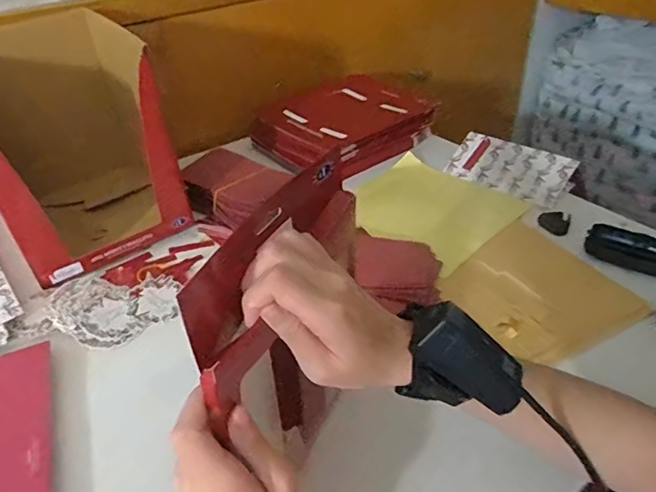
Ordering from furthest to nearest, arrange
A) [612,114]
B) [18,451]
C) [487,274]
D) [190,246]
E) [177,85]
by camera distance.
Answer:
[612,114]
[177,85]
[190,246]
[487,274]
[18,451]

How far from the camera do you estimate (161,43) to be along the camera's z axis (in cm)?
92.2

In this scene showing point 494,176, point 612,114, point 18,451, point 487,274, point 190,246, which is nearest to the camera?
point 18,451

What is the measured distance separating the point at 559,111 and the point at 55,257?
1.365 metres

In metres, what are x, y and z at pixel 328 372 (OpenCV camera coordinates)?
(0.000, 0.073, 0.300)

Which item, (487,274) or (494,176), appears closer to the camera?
(487,274)

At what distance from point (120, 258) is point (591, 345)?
0.555m

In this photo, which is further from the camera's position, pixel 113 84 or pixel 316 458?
pixel 113 84

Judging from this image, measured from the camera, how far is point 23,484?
41.5 centimetres

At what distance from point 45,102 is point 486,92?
3.596 feet

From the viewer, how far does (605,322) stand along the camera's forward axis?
549 millimetres

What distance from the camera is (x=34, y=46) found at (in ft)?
2.243

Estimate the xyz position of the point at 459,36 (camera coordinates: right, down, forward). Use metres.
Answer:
(0.353, -0.562, 1.390)

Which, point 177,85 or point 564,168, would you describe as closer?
point 564,168

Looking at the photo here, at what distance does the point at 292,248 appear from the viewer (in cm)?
30.0

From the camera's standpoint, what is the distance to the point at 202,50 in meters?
0.944

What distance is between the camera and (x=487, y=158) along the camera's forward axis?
0.798 m

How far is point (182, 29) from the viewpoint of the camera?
0.921 metres

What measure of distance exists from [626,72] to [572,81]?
13.1 centimetres

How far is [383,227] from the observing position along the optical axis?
0.730m

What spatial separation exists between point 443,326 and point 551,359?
294 mm

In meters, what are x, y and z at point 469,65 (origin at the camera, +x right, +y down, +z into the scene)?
(0.403, -0.513, 1.478)

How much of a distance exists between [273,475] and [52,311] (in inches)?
15.47
